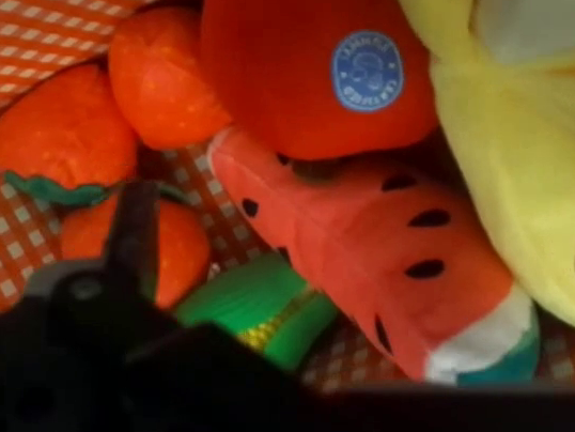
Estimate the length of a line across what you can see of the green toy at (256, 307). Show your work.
Actual size ≈ 4.1 cm
Edge pixels: (216, 277), (309, 348)
Size in the image = sqrt((309 - 216)^2 + (348 - 277)^2) = 117 px
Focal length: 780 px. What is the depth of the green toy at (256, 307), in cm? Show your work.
Depth = focal length * actual size / size in the image = 780 * 4.1 / 117 = 27.3 cm
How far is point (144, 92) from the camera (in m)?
0.27
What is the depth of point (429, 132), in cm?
22.8
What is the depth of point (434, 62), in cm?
18.9
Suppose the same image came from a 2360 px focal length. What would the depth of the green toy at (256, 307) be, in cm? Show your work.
Depth = focal length * actual size / size in the image = 2360 * 4.1 / 117 = 82.7 cm
